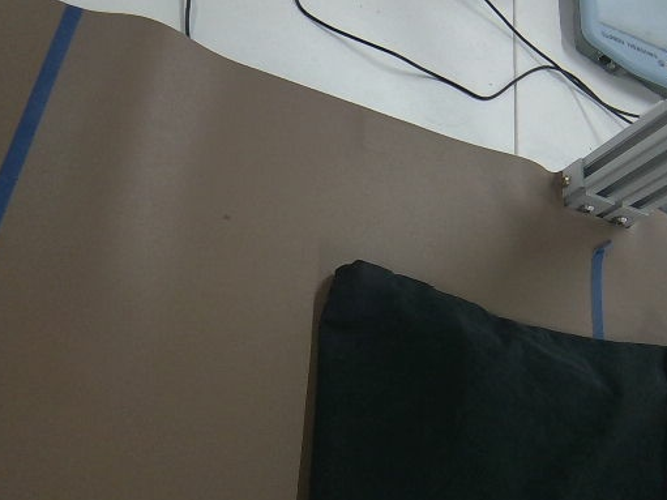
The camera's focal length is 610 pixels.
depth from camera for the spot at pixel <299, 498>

I'd estimate 321 mm.

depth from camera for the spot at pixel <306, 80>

I'd estimate 572 mm.

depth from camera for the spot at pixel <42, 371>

I'd estimate 298 mm.

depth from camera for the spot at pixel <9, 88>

I'd estimate 349 mm.

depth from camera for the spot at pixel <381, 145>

I'd estimate 435 mm.

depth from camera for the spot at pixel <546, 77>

I'd estimate 698 mm.

